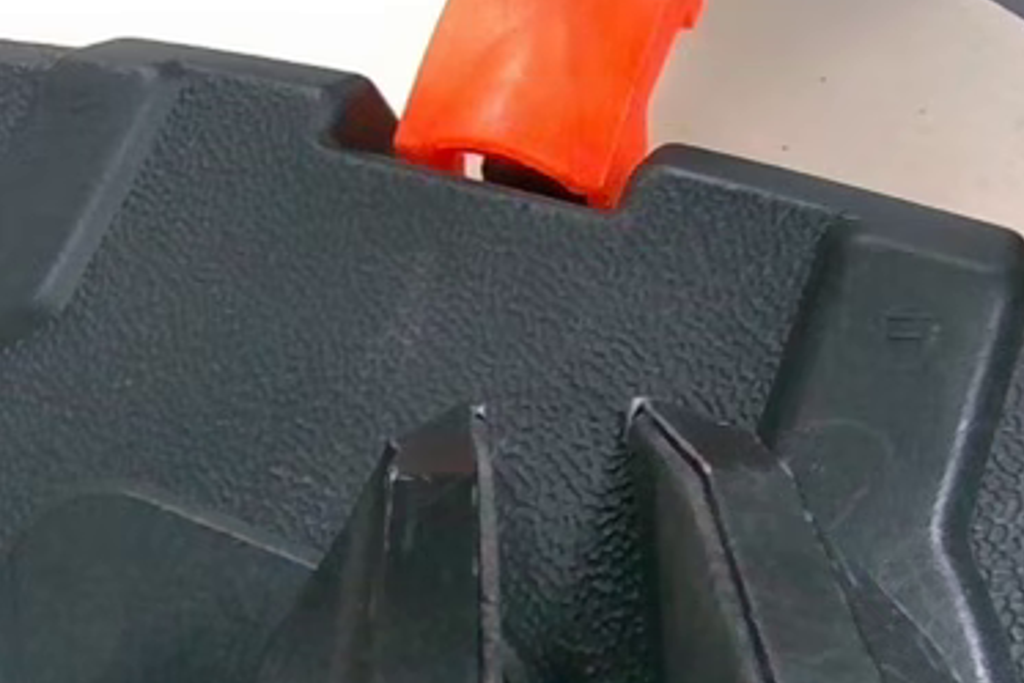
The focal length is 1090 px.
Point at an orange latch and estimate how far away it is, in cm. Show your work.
Pixel: (561, 26)
Endpoints: (443, 13), (652, 90)
Size in the image = √((652 − 443)² + (90 − 13)²) = 223 px
True size ≈ 2.8 cm
Distance = focal length × true size ÷ size in the image = 1090 × 2.8 ÷ 223 = 13.7 cm
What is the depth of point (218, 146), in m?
0.130
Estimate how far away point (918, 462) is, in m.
0.102
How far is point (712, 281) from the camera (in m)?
0.110
